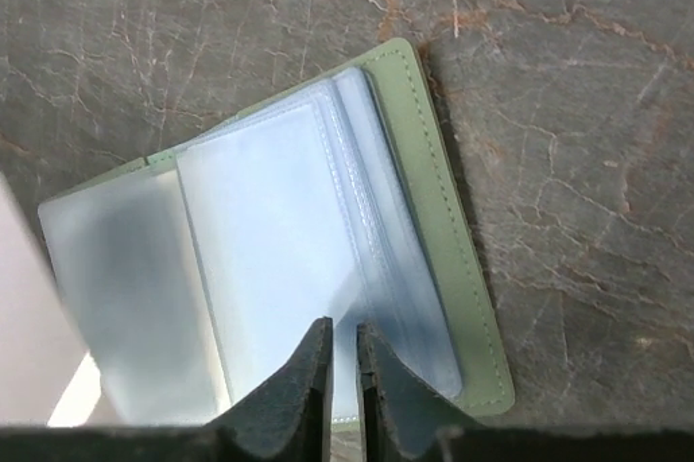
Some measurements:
Estimate how far from the lens the pale green card holder at (394, 66) is. Tell me briefly.
Answer: 138 millimeters or so.
Tell me the sideways distance I'd have to cover to line up with the pale green card holder at (394, 66). Tell me briefly.
Answer: Estimate: 14 millimeters to the right.
